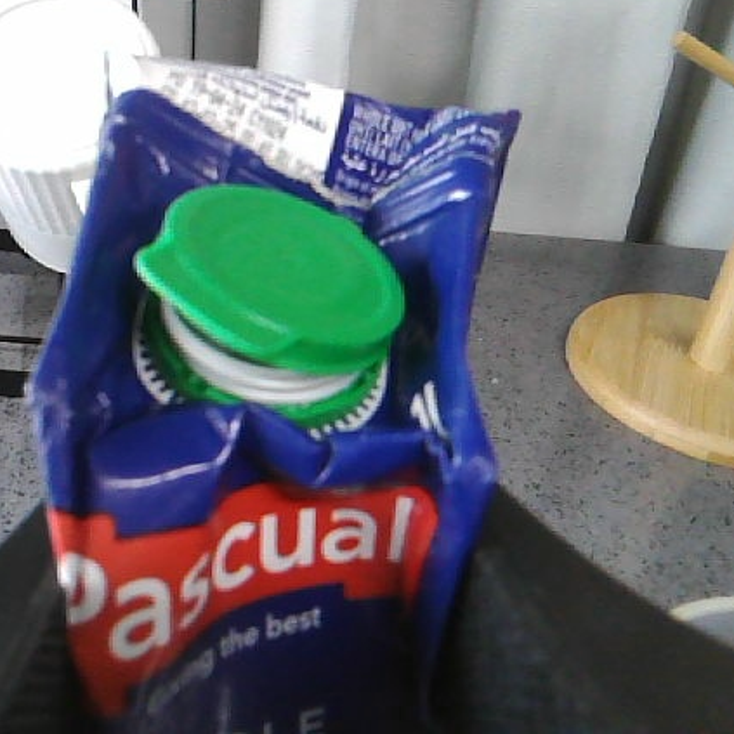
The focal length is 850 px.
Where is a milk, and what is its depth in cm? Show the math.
Position in the image: (254, 476)
Edges: (30, 391), (482, 419)
Size in the image = √((482 - 30)² + (419 - 391)²) = 453 px
Actual size ≈ 4.3 cm
Distance = focal length · actual size / size in the image = 850 · 4.3 / 453 = 8.1 cm
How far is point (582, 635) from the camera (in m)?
0.071
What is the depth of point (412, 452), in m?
0.084
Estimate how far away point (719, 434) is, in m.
0.378
